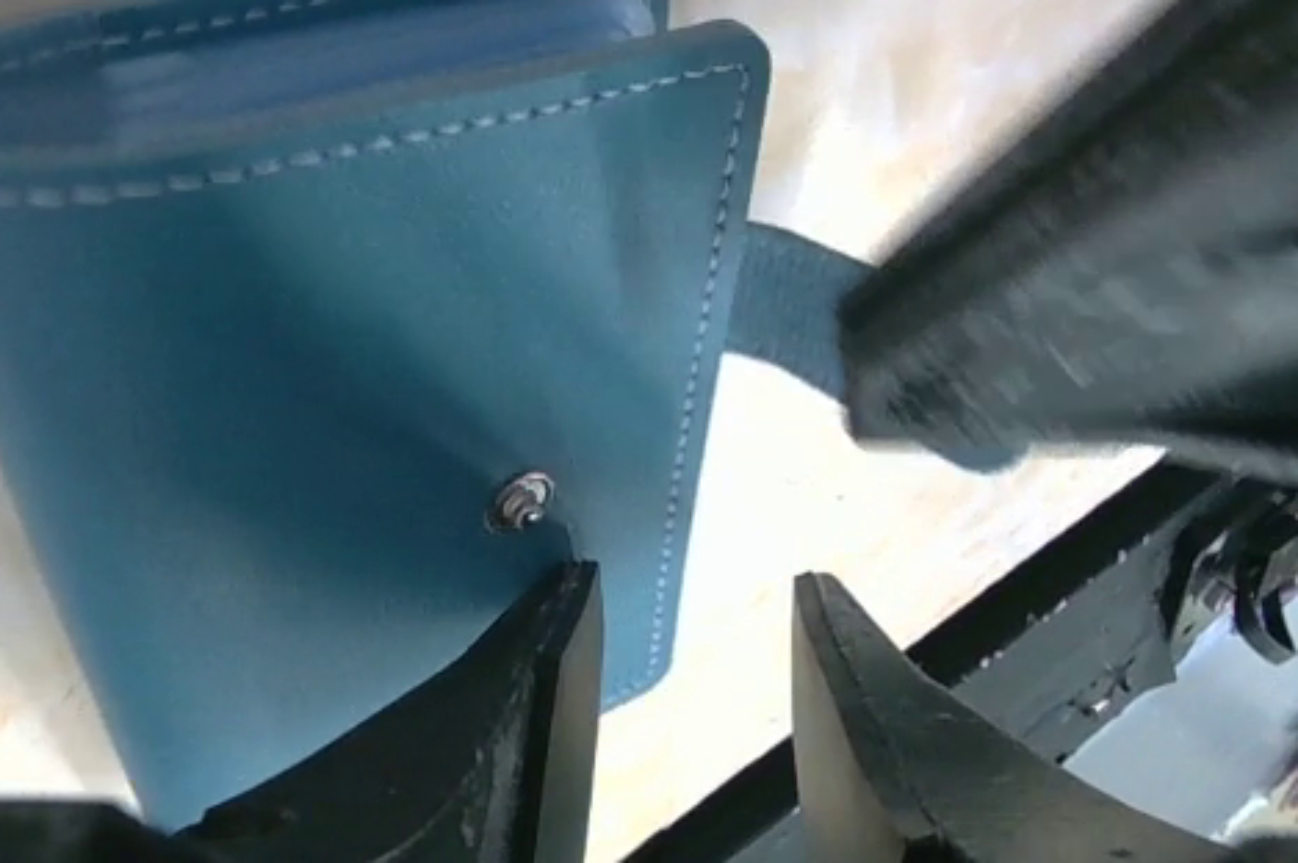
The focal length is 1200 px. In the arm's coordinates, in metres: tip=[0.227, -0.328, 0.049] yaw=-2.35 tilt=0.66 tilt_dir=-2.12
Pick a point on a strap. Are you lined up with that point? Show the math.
Strap: pixel (784, 300)
Going straight down, the gripper lands at: (644, 560)
Error right in the image: about 0.023 m
Error up in the image: about 0.031 m
Image right, in the arm's axes = (cos(yaw), sin(yaw)) = (cos(-2.35), sin(-2.35)) = (-0.703, -0.711)
Image up, in the arm's axes = (-sin(yaw), cos(yaw)) = (0.711, -0.703)
Move = error right * image right + error up * image up = 0.023 * (-0.703, -0.711) + 0.031 * (0.711, -0.703) = (0.006, -0.038) m
New position = tip + move = (0.227, -0.328) + (0.006, -0.038) = (0.233, -0.366) m
Distance to move = sqrt(0.006^2 + (-0.038)^2) = 0.038 m
Lined up (within 0.02 m)? 0.038 >= 0.02, so no
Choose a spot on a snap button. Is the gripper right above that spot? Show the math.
Snap button: pixel (527, 499)
Going straight down, the gripper lands at: (644, 560)
Error right in the image: about -0.015 m
Error up in the image: about 0.020 m
Image right, in the arm's axes = (cos(yaw), sin(yaw)) = (cos(-2.35), sin(-2.35)) = (-0.703, -0.711)
Image up, in the arm's axes = (-sin(yaw), cos(yaw)) = (0.711, -0.703)
Move = error right * image right + error up * image up = -0.015 * (-0.703, -0.711) + 0.020 * (0.711, -0.703) = (0.025, -0.003) m
New position = tip + move = (0.227, -0.328) + (0.025, -0.003) = (0.252, -0.331) m
Distance to move = sqrt(0.025^2 + (-0.003)^2) = 0.025 m
Lined up (within 0.02 m)? 0.025 >= 0.02, so no
